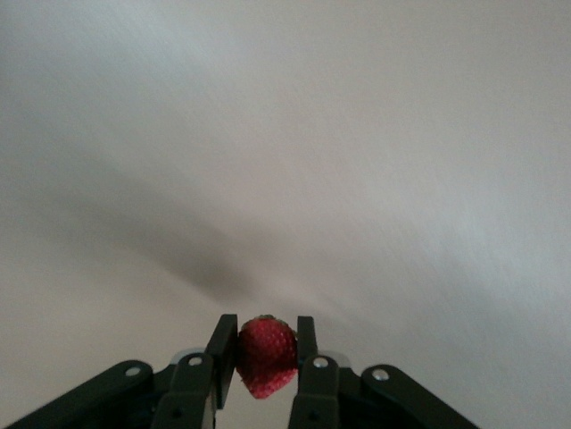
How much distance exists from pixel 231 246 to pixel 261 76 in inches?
3.99

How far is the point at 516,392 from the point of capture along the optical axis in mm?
232

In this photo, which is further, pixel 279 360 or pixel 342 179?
pixel 342 179

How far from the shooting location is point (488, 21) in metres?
0.19

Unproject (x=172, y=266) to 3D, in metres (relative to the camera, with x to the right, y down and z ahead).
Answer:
(-0.072, 0.030, 0.216)

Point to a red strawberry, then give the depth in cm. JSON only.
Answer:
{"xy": [265, 362], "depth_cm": 14.3}

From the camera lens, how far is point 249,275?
0.22 meters

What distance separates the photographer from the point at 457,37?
7.58 inches

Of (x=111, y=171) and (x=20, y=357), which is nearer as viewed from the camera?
(x=111, y=171)

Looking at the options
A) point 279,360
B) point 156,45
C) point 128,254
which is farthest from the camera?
point 128,254

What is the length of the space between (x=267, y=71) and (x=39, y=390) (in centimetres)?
25.3

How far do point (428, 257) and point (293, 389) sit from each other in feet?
0.41

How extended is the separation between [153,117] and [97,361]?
0.16 metres

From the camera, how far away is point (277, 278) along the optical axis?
0.22 meters

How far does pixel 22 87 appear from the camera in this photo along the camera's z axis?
0.20 m

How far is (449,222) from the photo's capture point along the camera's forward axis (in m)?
0.21

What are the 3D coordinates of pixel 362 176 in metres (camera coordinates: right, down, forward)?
(0.044, -0.025, 0.206)

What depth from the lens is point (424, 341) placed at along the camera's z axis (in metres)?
0.23
